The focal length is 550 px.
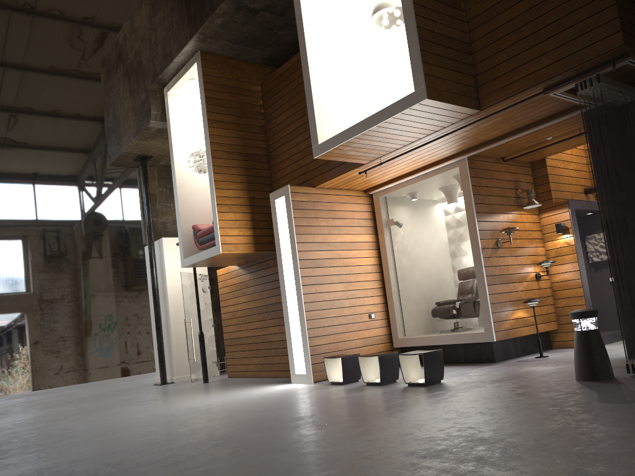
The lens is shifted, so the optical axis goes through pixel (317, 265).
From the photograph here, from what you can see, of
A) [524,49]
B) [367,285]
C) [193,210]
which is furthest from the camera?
[193,210]

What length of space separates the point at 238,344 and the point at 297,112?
15.4 ft

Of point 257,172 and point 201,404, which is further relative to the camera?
point 257,172

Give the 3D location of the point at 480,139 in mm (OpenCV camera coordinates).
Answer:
(2200, -1699, 7423)

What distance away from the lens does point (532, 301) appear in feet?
25.9

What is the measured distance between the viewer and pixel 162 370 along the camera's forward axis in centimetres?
1188

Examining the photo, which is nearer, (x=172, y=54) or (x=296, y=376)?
(x=296, y=376)

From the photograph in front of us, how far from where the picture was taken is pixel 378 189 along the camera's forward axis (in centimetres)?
932

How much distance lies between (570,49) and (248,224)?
560 cm

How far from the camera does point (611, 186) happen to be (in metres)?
5.43

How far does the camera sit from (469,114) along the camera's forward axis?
641 cm

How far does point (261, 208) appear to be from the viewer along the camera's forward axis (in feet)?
31.6

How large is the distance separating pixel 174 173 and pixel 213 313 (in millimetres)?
4300

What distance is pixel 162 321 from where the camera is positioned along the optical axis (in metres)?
12.4

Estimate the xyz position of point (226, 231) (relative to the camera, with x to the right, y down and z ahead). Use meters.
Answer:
(-1.52, -0.56, 9.13)

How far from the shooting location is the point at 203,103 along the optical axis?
9326mm

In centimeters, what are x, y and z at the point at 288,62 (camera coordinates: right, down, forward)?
(-50, -344, 933)

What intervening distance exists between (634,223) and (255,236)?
19.1 ft

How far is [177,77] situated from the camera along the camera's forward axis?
10.1m

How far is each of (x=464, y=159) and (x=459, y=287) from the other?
261cm

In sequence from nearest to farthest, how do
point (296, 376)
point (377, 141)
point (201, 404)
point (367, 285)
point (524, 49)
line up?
point (524, 49)
point (377, 141)
point (201, 404)
point (296, 376)
point (367, 285)

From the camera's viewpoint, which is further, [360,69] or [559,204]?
[559,204]

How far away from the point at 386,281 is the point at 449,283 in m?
1.52
